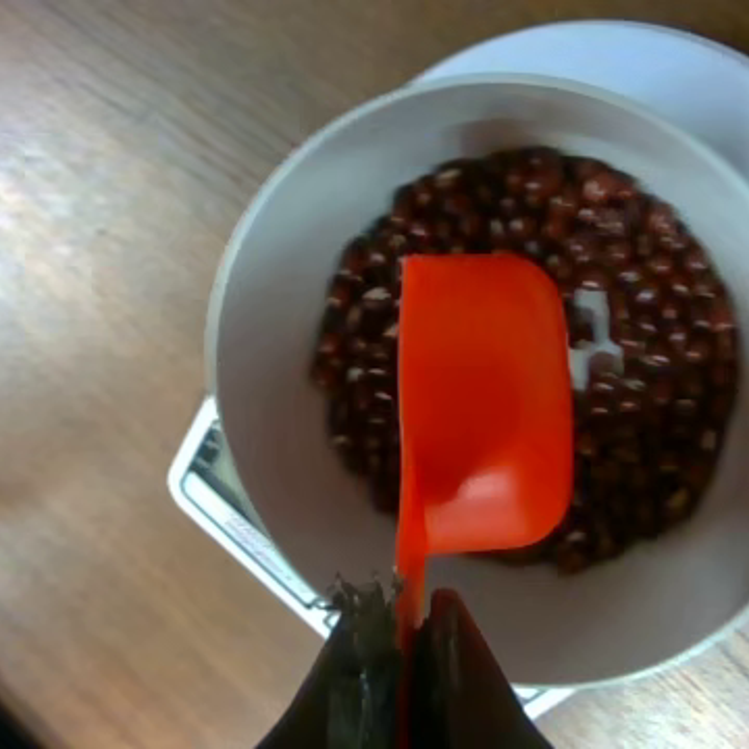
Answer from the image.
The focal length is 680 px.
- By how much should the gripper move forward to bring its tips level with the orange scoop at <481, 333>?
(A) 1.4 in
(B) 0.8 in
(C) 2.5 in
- A
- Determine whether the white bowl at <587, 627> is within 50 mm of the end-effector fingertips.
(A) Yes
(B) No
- B
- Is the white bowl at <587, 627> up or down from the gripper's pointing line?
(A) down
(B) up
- A
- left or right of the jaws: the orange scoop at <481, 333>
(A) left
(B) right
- B
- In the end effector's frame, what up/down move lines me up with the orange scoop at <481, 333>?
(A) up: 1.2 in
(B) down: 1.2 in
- A
